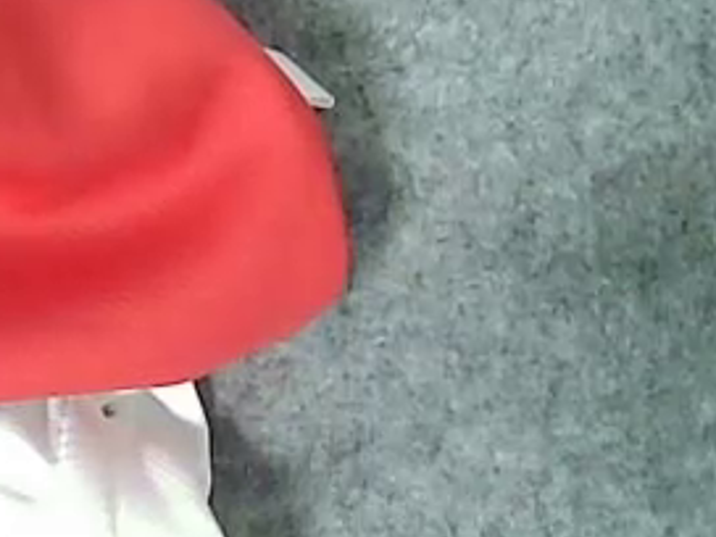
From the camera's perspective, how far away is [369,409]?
0.227 m

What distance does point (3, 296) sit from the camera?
0.598ft

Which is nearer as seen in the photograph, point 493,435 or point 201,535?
point 201,535

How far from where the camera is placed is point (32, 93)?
173 mm

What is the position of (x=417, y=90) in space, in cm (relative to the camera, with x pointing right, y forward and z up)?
(1.1, 23.3, 3.4)

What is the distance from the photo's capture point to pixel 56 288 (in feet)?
0.610

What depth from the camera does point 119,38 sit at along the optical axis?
187 millimetres

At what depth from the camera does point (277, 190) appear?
7.75 inches

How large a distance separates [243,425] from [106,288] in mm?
53

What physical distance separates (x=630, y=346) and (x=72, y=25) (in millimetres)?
113

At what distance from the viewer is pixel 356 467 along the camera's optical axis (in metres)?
0.226

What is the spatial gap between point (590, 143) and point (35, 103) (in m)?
0.104

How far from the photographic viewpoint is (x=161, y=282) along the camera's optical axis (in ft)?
0.627

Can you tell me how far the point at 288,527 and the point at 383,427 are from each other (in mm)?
27

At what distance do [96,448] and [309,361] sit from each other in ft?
0.148

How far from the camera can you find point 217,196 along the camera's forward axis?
195 millimetres

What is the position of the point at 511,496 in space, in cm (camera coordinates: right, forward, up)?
(2.9, 22.1, -4.3)

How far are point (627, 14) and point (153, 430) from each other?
0.388 ft

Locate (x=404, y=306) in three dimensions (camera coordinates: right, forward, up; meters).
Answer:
(0.009, 0.228, -0.007)
